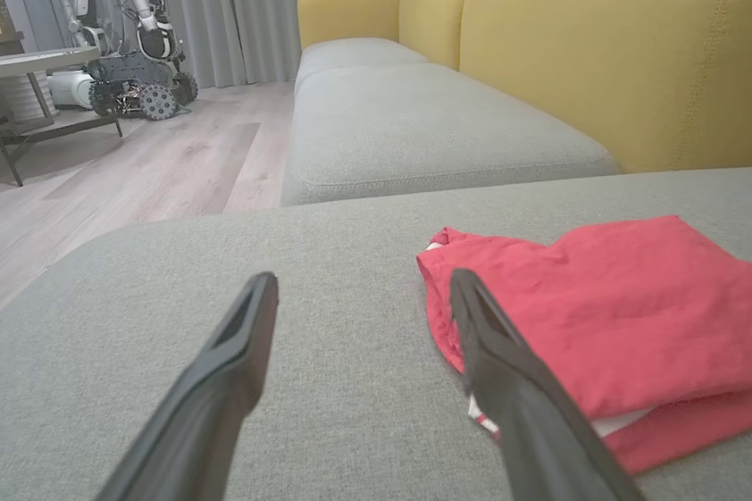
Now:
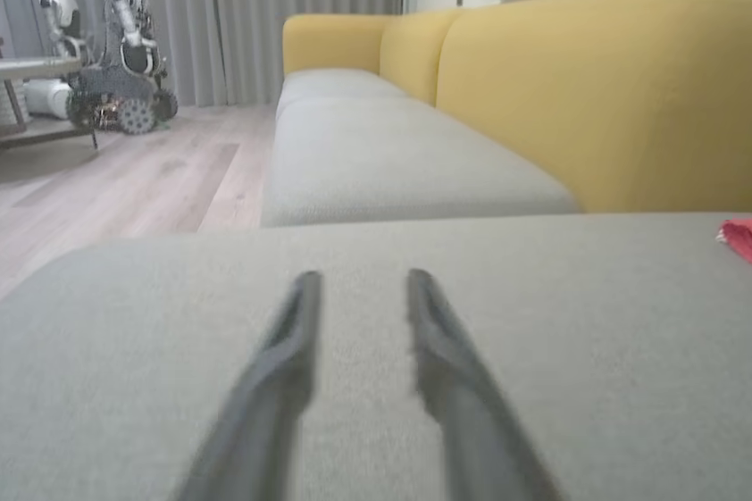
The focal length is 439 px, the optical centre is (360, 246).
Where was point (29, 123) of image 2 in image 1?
[55, 116]
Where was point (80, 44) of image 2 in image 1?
[98, 32]
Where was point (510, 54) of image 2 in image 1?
[537, 7]
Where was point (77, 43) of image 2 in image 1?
[95, 32]
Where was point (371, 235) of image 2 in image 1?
[392, 208]
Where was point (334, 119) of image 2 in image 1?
[352, 90]
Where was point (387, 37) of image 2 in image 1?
[404, 1]
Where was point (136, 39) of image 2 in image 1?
[151, 23]
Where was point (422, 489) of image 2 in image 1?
[454, 487]
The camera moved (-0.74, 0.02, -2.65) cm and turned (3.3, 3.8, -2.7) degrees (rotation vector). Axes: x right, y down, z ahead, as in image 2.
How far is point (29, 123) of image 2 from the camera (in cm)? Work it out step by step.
In image 1: (55, 116)
Lens distortion: too large to triangulate
Depth: about 278.2 cm
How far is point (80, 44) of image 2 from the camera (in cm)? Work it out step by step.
In image 1: (98, 32)
Lens distortion: small
Without the rotation = (98, 32) rotated by (-3.3, -3.8, 2.7) degrees = (75, 42)
Parallax in x = 75 - 80 = -5 px, too small to triangulate
Depth: about 300.3 cm
